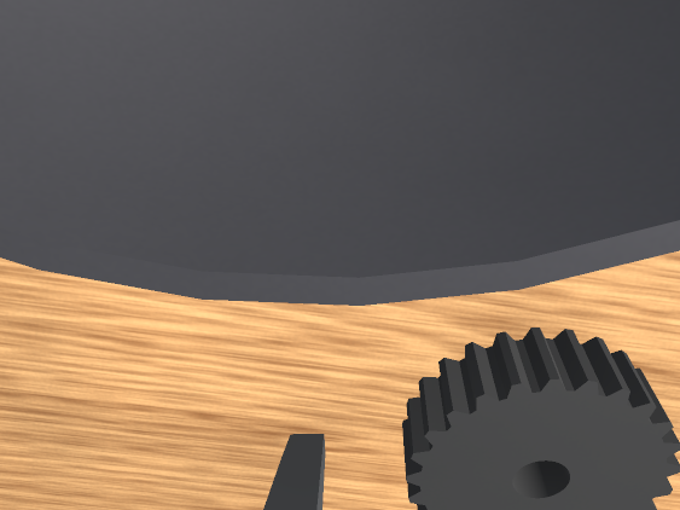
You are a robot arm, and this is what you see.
Input: how far away is the gear at x=530, y=422 from the camera in this shot
(in mm)
Output: 121
Input: Pixel x=661, y=395 is how far from the camera? (in mm)
Output: 137
Input: Along the viewing direction, how far away is pixel x=87, y=375? (in mm)
Output: 139
